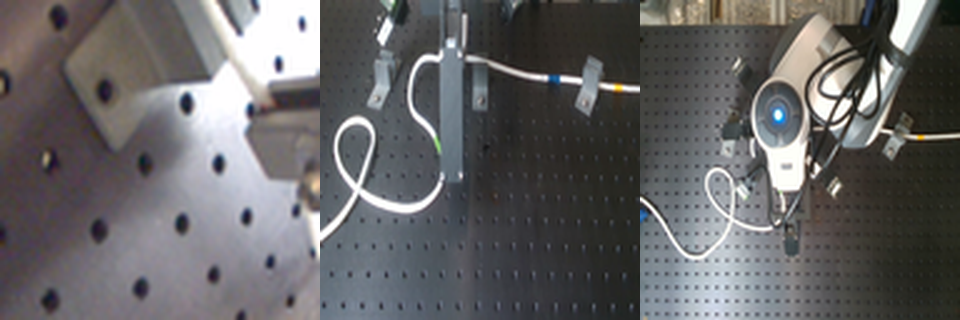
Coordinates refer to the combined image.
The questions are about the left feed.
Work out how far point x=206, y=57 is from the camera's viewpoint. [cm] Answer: 12.7 cm.
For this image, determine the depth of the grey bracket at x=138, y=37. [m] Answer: I'd estimate 0.142 m.
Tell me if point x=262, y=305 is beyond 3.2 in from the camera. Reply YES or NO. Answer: YES
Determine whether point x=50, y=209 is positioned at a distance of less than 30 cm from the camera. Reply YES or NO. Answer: YES
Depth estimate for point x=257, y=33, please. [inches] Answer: Somewhere near 7.0 in.
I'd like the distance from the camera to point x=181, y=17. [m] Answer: Approximately 0.122 m.
